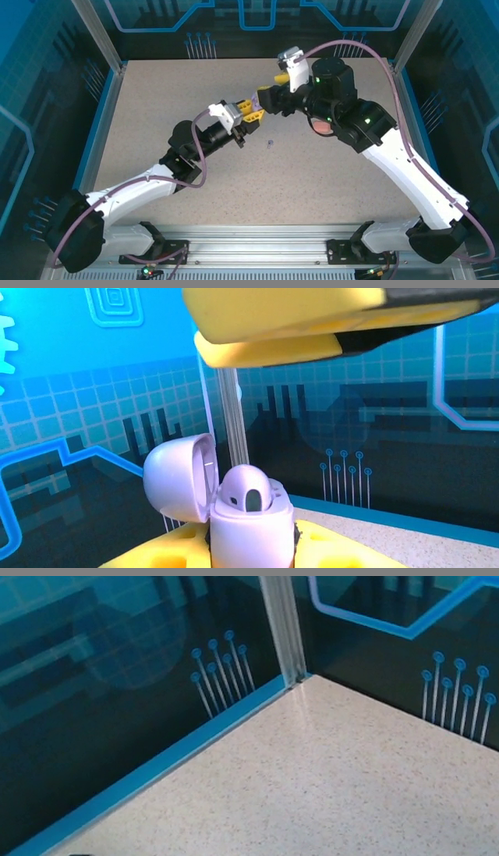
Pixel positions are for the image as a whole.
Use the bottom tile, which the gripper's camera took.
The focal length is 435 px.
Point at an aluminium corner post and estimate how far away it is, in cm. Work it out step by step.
Pixel: (273, 596)
Endpoints: (263, 598), (293, 592)
Size in pixels = sqrt((293 - 263)^2 + (598 - 592)^2) = 31 px
Physical size: about 5.6 cm
Distance = focal length * physical size / size in pixels = 435 * 5.6 / 31 = 78.6 cm
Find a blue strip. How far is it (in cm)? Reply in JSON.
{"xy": [147, 773], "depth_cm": 77.4}
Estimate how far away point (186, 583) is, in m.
0.704
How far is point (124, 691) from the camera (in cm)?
70.9
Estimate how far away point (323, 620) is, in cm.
80.5
